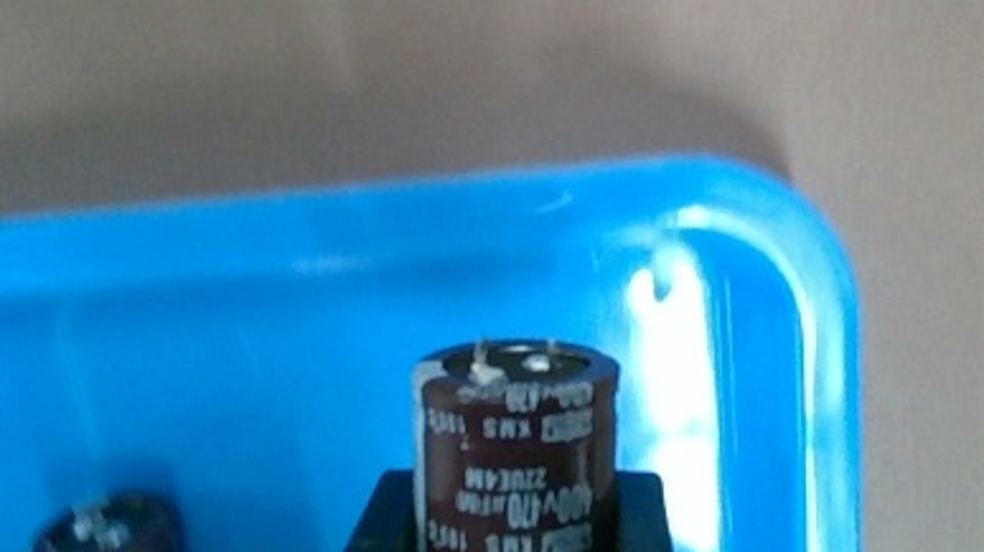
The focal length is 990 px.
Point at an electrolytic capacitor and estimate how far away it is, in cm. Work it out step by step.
Position in the image: (512, 527)
Edges: (418, 529), (616, 529)
Size in the image = 616 - 418 = 198 px
True size: about 2.7 cm
Distance = focal length * true size / size in the image = 990 * 2.7 / 198 = 13.5 cm
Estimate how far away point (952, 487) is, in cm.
24.8
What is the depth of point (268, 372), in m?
0.226
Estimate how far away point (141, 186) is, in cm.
21.6
